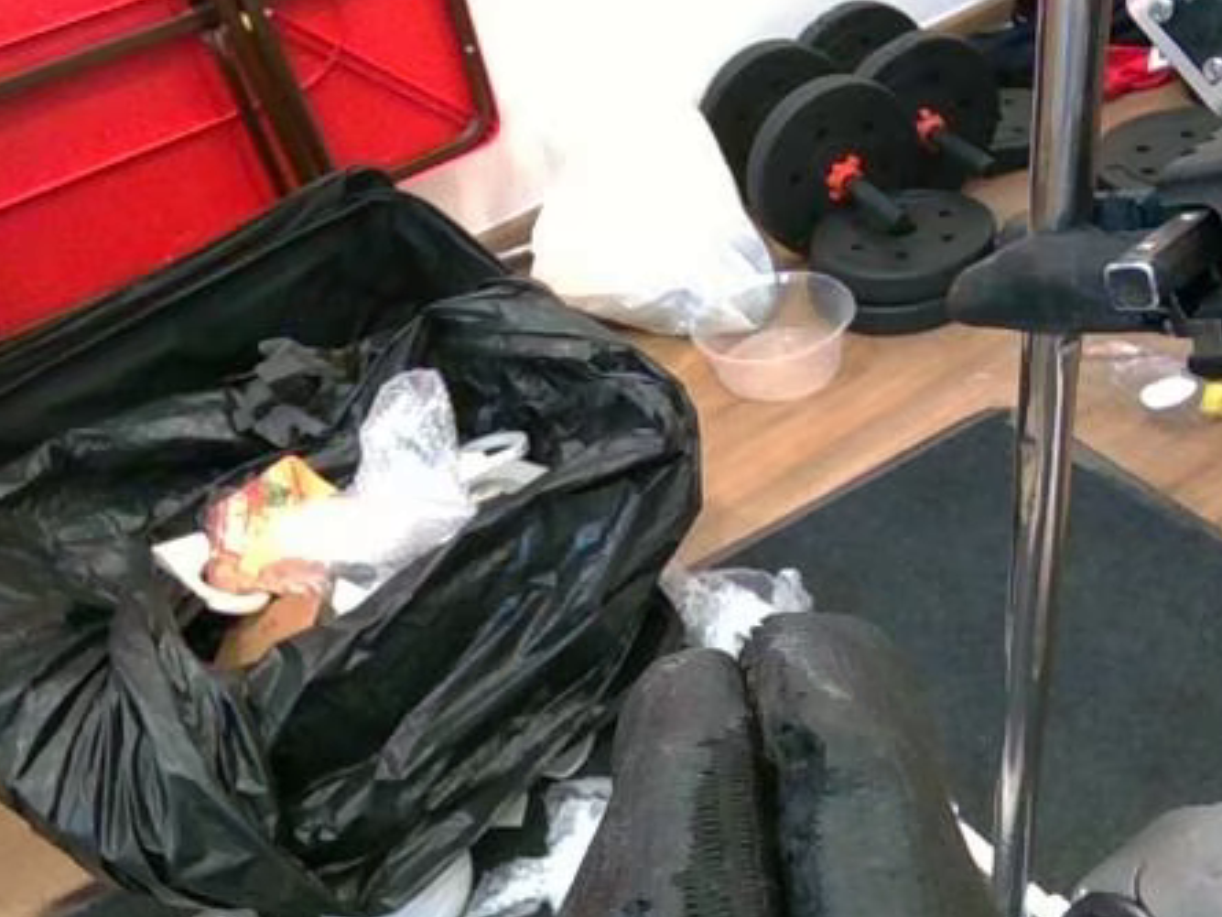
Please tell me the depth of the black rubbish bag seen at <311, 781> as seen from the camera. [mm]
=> Around 704 millimeters.
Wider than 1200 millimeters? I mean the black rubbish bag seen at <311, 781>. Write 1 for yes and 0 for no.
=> 0
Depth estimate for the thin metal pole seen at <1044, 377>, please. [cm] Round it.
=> Maybe 38 centimeters.
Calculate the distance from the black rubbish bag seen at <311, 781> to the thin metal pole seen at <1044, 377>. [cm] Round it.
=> The distance is about 54 centimeters.
